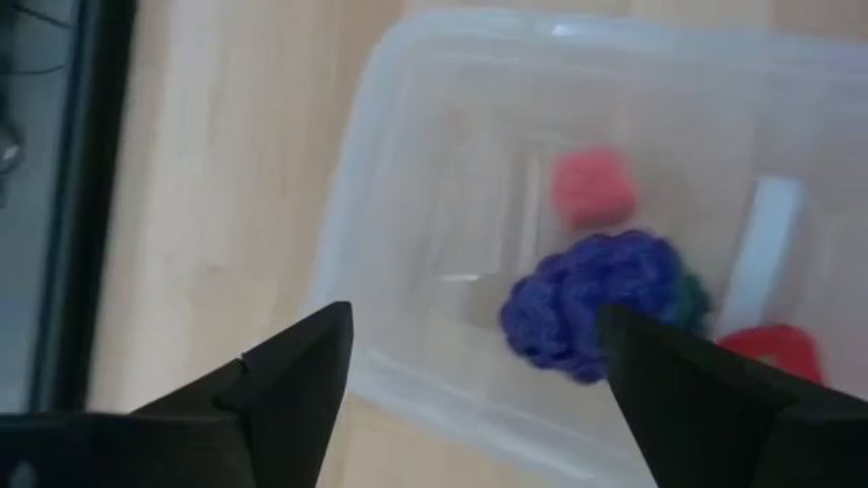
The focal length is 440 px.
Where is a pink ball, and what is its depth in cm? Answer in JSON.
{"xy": [594, 191], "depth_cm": 14.0}
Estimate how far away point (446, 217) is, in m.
0.18
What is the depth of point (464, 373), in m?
0.18
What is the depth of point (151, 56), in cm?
23.6
